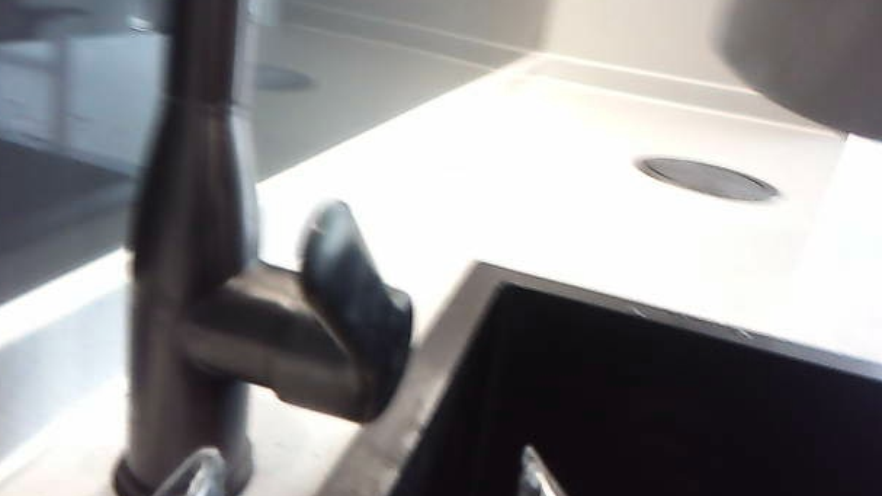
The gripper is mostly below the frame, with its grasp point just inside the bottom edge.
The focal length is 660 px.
- Give the horizontal offset in the image from the fingertips to the black basin at x=699, y=438.
- Best guess: 0.178m to the right.
- Q: lateral offset of the faucet from the end effector's fingertips.
- About 0.056m to the left, I think.
- I need the approach-axis distance from the fingertips to the black basin at x=699, y=438.
- Around 0.238m forward.
- How far forward is the faucet, measured from the fingertips along where the gripper points?
- Looks like 0.097m.
